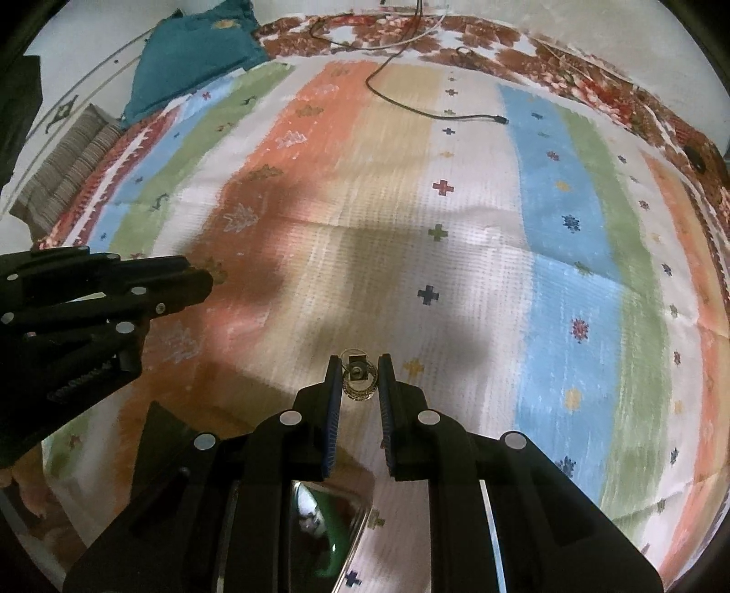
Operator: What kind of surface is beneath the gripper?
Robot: It is a striped, multicoloured cloth with small printed motifs, spread out like a bed cover.
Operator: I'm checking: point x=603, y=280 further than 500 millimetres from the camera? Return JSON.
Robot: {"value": false}
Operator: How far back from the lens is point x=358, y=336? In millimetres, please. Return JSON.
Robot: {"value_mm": 204}
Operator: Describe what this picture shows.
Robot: A black gripper has its two jaws on either side of a small ring-like metallic object above a colourful striped cloth, with another black mechanical part at the left, a dark cable at the top and a teal cushion in the corner.
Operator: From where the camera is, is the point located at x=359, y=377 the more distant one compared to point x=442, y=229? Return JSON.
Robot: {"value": false}
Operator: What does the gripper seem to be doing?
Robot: It seems to be picking up or holding a small ring-like object between its jaw tips.
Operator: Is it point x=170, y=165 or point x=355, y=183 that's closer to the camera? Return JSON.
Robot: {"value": "point x=355, y=183"}
